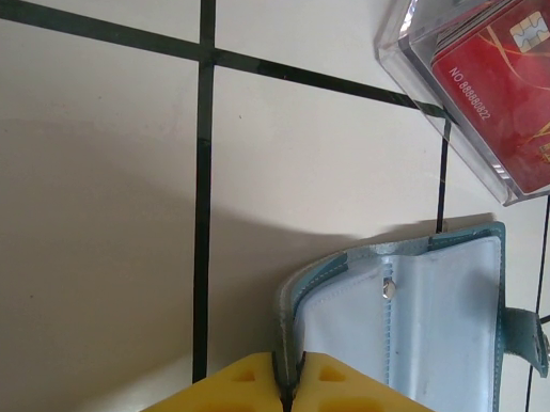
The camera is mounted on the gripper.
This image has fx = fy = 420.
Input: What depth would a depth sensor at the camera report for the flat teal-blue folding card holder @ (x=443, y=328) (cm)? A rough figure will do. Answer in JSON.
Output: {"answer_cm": 16}
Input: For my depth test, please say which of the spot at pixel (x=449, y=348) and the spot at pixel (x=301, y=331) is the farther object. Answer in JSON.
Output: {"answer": "spot at pixel (x=449, y=348)"}
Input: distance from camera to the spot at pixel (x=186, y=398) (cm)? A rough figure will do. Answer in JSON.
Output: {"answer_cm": 7}
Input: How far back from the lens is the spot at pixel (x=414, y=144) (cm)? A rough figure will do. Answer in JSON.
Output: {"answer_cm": 15}
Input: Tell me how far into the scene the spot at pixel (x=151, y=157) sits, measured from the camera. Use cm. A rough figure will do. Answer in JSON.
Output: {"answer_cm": 9}
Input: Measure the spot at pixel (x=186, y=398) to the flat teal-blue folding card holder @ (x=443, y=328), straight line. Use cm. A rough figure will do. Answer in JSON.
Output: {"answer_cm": 12}
